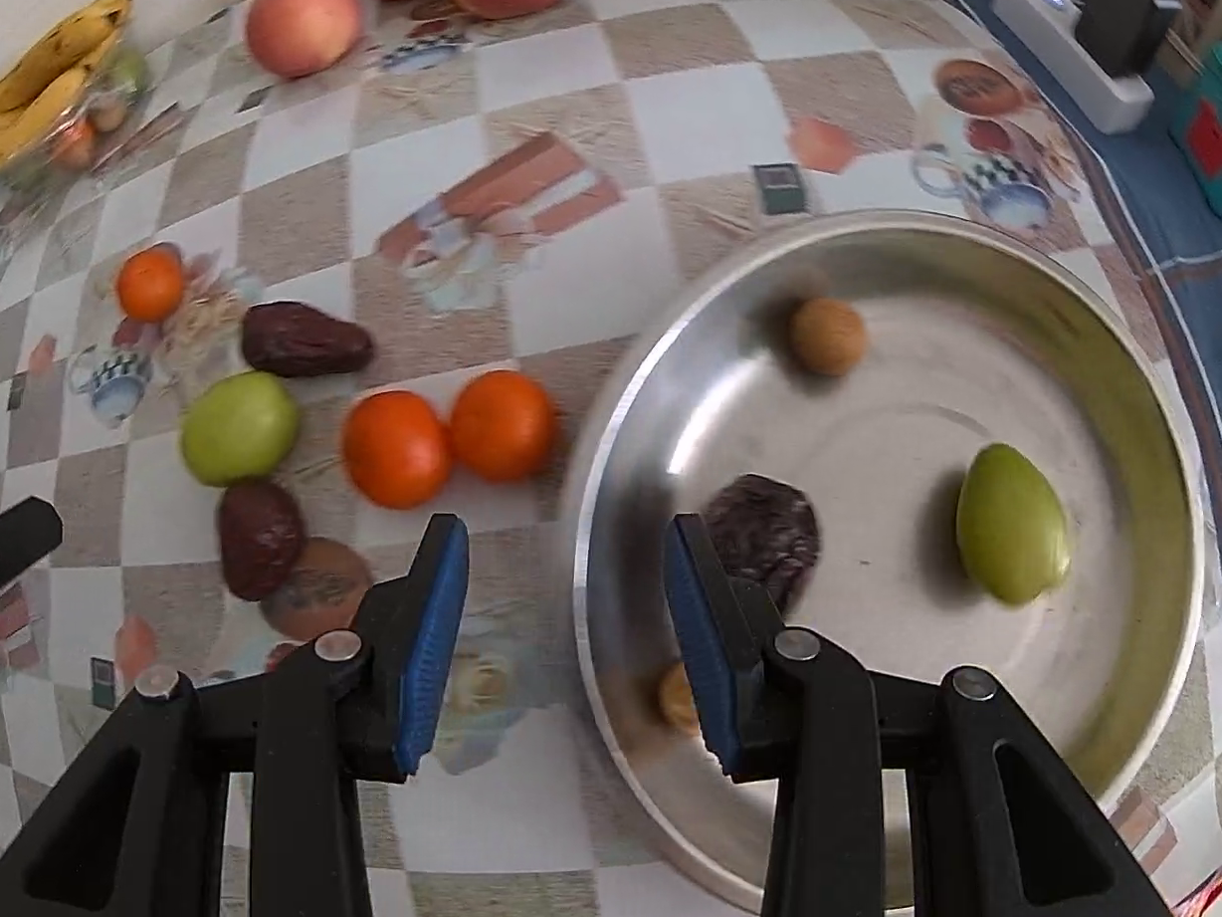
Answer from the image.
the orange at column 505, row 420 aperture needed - 3.3 cm
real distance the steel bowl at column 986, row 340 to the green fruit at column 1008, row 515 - 7.5 cm
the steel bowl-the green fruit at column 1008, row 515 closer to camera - the green fruit
